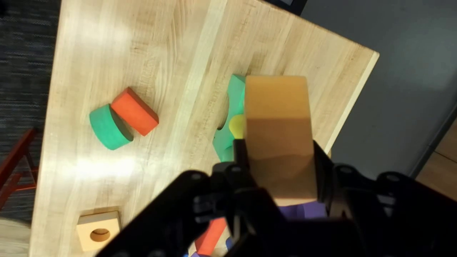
1. Quick check: width of the orange block at [129, 106]?
A: 9 centimetres B: 4 centimetres
B
2. Length of the orange block at [129, 106]?
A: 8 centimetres B: 15 centimetres
A
3. What is the depth value of the orange block at [129, 106]?
A: 11 centimetres B: 27 centimetres C: 43 centimetres D: 17 centimetres
C
